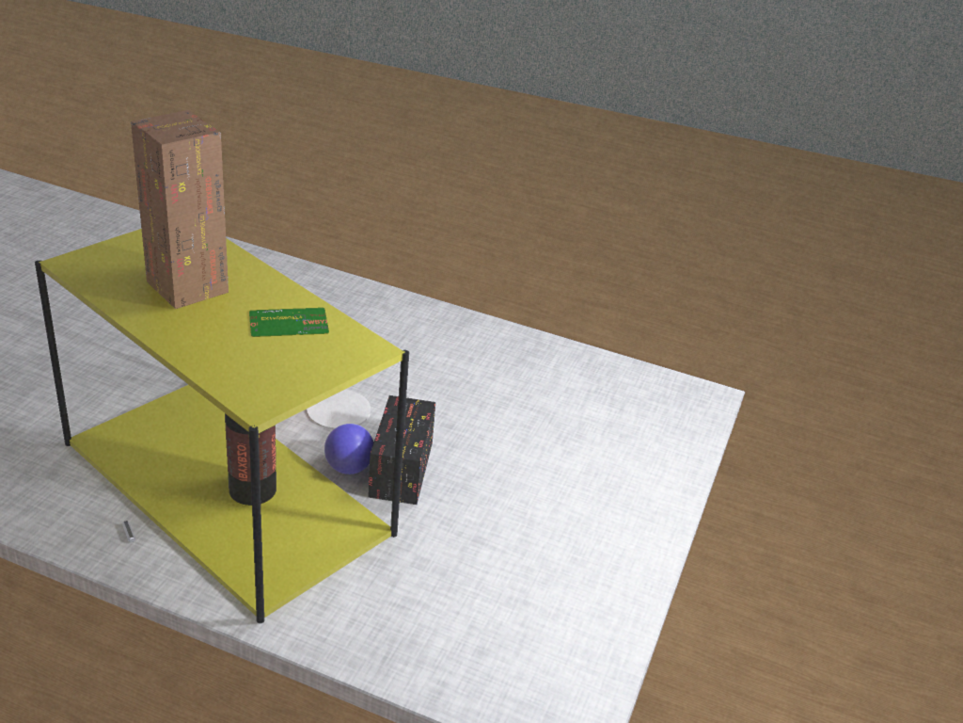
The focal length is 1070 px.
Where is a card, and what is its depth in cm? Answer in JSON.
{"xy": [288, 322], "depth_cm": 120.7}
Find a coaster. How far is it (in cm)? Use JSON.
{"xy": [340, 410], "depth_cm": 152.9}
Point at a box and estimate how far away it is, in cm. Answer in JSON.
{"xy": [412, 451], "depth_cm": 136.0}
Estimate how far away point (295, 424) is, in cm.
150.2
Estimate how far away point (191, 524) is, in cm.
130.9
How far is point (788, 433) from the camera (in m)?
2.871
